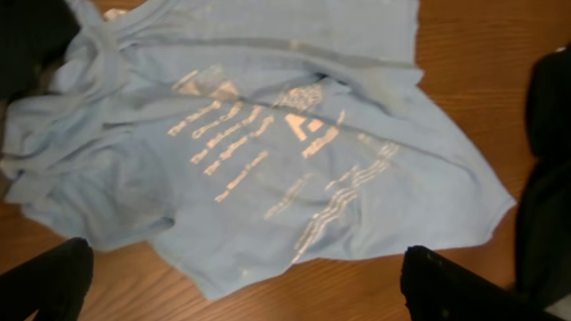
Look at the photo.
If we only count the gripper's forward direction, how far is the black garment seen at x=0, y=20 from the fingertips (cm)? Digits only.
13.5
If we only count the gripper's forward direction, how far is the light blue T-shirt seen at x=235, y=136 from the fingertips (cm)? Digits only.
28.1
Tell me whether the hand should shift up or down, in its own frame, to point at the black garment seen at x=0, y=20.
up
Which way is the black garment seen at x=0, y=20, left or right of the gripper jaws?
left
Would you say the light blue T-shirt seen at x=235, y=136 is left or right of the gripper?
left
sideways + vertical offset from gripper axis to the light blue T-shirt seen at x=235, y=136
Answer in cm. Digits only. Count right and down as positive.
(-1.7, 9.4)
